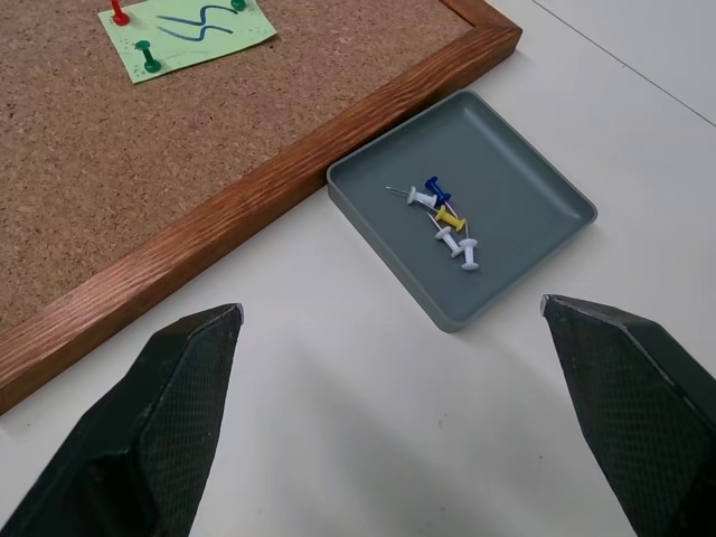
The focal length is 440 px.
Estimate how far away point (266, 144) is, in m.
0.201
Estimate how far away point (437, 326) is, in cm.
18.6
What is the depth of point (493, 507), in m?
0.158
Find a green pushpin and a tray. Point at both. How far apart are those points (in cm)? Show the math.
Green pushpin: at (147, 53), depth ≈ 20.7 cm
Tray: at (526, 185), depth ≈ 21.3 cm
Offset in the image plane ≈ 19.1 cm
Depth offset = 21.3 - 20.7 = 0.6 cm
Distance = sqrt(offset in the image plane^2 + depth offset^2) = sqrt(19.1^2 + 0.6^2) = 19.1 cm
